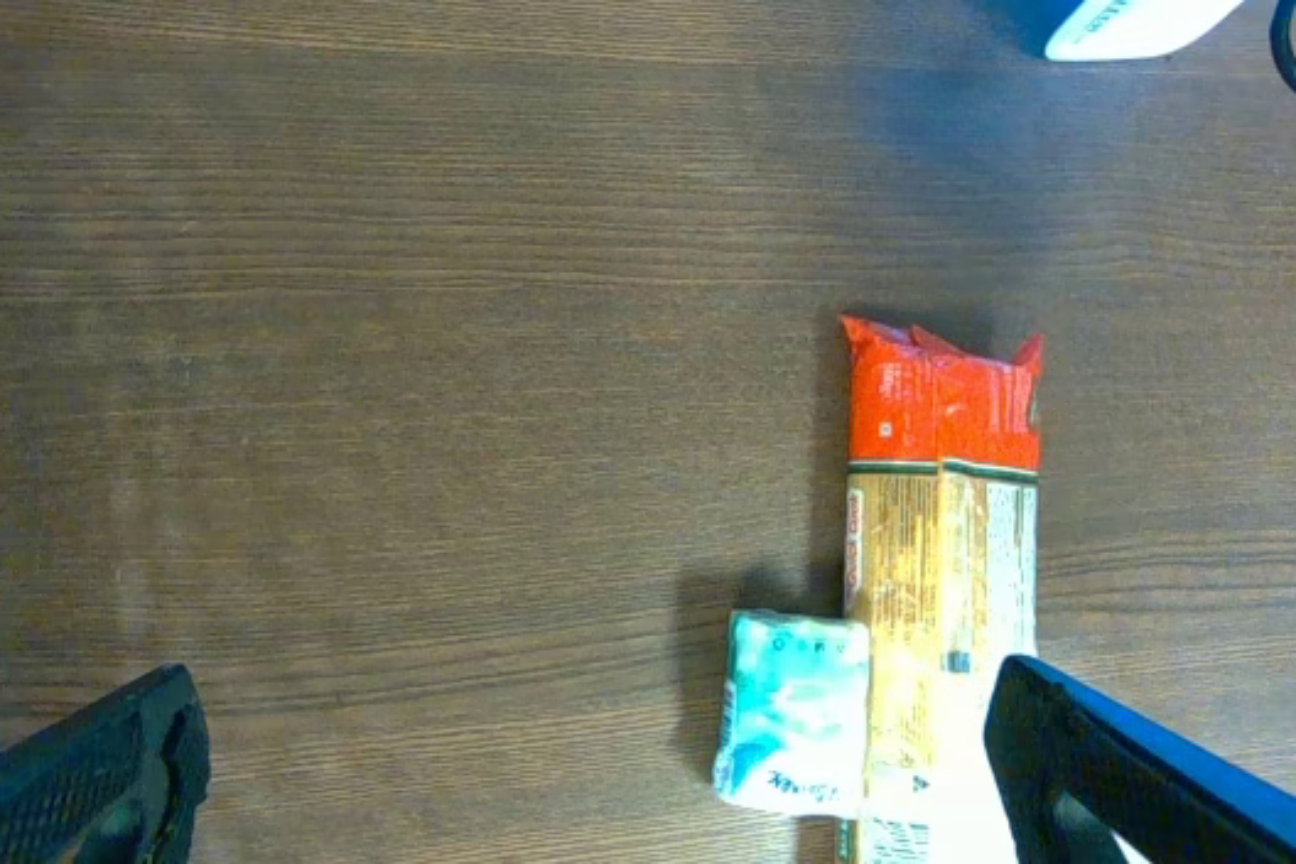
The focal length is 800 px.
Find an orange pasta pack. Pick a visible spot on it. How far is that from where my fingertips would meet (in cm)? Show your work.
Where the fingertips would meet: pixel (594, 706), depth: about 9.5 cm
Orange pasta pack: pixel (946, 433), depth: about 33.1 cm
Forward = object depth - fingertip depth = 33.1 - 9.5 = 23.6 cm
Right of the fingertips: about 14.4 cm
Down from the fingertips: about -3.0 cm
Total distance = sqrt(forward^2 + right^2 + down^2) = sqrt(23.6^2 + 14.4^2 + (-3.0)^2) = 27.8 cm
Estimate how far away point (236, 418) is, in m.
0.315
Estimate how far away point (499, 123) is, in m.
0.349
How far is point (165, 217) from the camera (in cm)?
31.9
